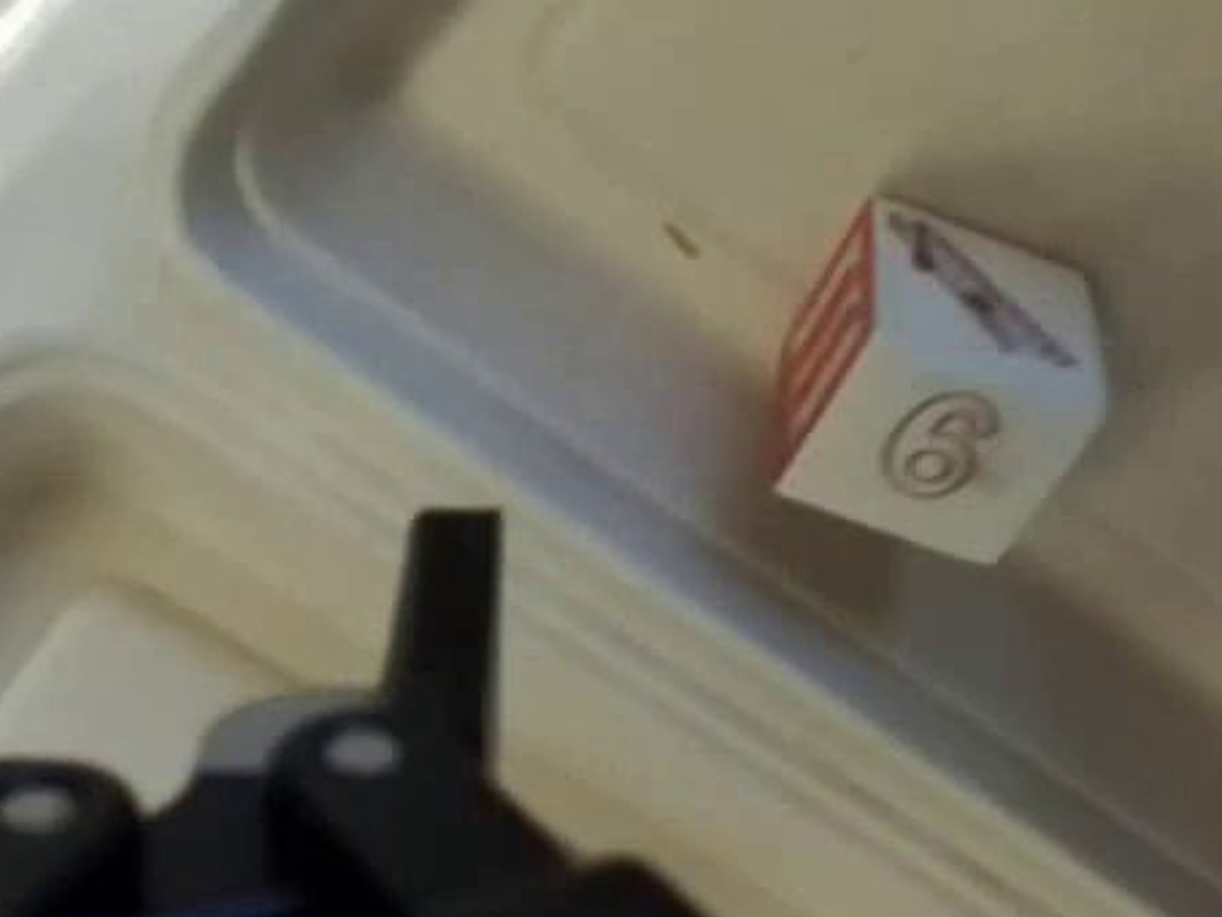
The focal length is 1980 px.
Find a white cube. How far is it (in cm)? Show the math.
Location: (942, 382)
Edge pixels: (889, 533), (999, 239)
Span in the image = sqrt((999 - 889)^2 + (533 - 239)^2) = 314 px
Physical span: about 4.0 cm
Depth = focal length * physical span / span in the image = 1980 * 4.0 / 314 = 25.2 cm
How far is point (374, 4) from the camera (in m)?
0.235
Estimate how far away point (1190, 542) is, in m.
0.288
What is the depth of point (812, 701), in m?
0.282
